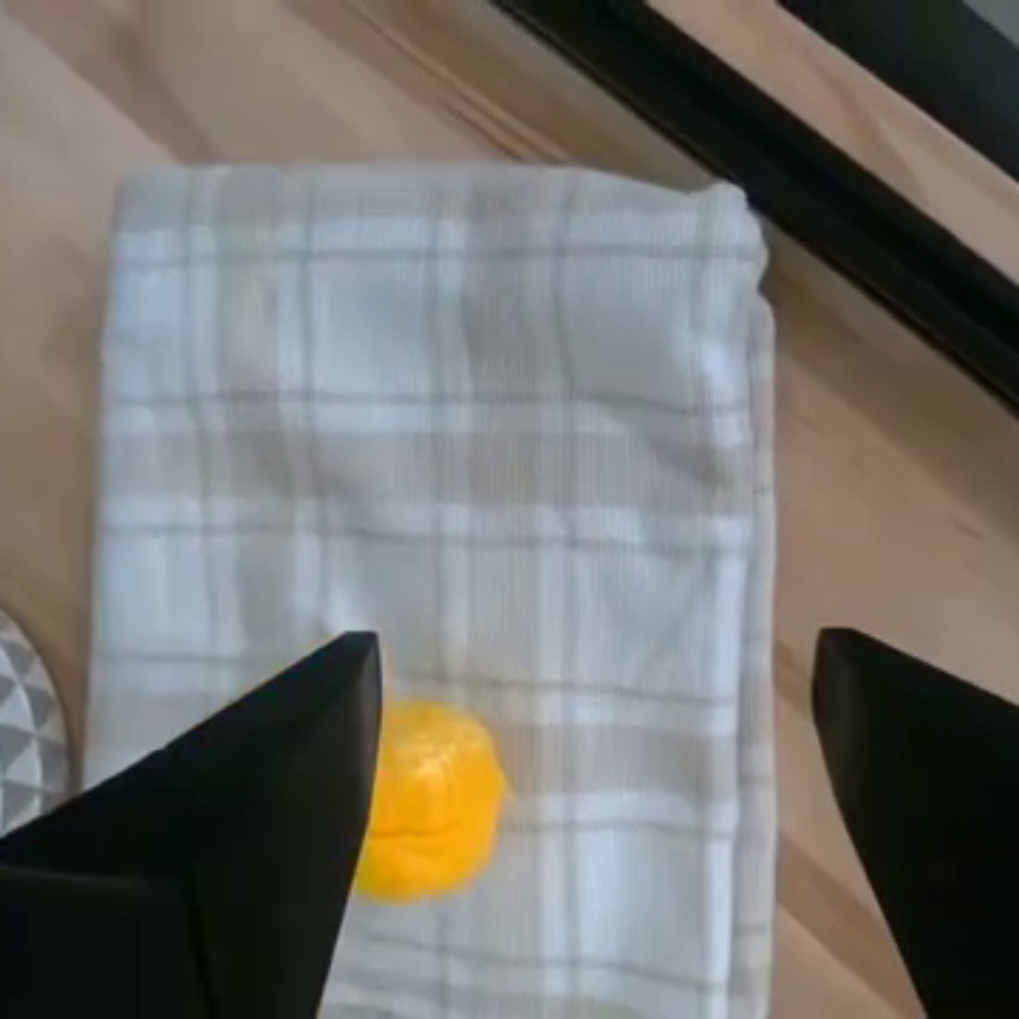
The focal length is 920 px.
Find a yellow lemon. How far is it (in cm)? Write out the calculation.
Position in the image: (423, 799)
Endpoints: (422, 898), (452, 705)
Size in pixels = √((452 - 422)² + (898 - 705)²) = 195 px
True size ≈ 4.5 cm
Depth = focal length × true size / size in pixels = 920 × 4.5 / 195 = 21.2 cm
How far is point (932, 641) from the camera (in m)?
0.244
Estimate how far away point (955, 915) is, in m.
0.078
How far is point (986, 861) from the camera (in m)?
0.073
